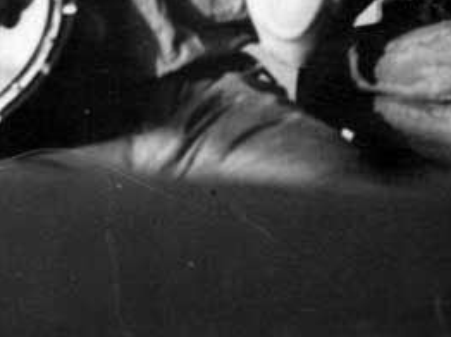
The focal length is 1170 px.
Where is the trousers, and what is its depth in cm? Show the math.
Position in the image: (224, 131)
Opposite edges: (93, 117), (369, 159)
Size in pixels = √((369 − 93)² + (159 − 117)²) = 279 px
True size ≈ 29.4 cm
Depth = focal length × true size / size in pixels = 1170 × 29.4 / 279 = 123.3 cm
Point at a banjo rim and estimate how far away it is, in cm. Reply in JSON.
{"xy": [14, 91], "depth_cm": 120.0}
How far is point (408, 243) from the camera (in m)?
1.194
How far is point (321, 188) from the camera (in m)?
1.199
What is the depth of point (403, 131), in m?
1.178
